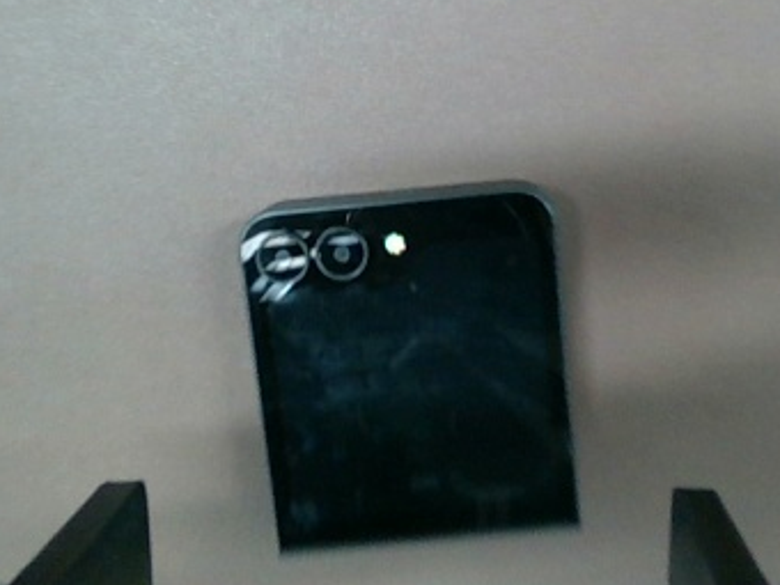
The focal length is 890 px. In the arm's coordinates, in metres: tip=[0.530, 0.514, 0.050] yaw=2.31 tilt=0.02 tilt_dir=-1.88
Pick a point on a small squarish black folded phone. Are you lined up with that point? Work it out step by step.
Small squarish black folded phone: pixel (416, 368)
Where the gripper would land: (429, 421)
Error right in the image: about -0.003 m
Error up in the image: about 0.013 m
Image right, in the arm's axes = (cos(yaw), sin(yaw)) = (cos(2.31), sin(2.31)) = (-0.674, 0.739)
Image up, in the arm's axes = (-sin(yaw), cos(yaw)) = (-0.739, -0.674)
Move = error right * image right + error up * image up = -0.003 * (-0.674, 0.739) + 0.013 * (-0.739, -0.674) = (-0.008, -0.011) m
New position = tip + move = (0.530, 0.514) + (-0.008, -0.011) = (0.522, 0.503) m
Distance to move = sqrt((-0.008)^2 + (-0.011)^2) = 0.014 m
Lined up (within 0.02 m)? 0.014 < 0.02, so yes
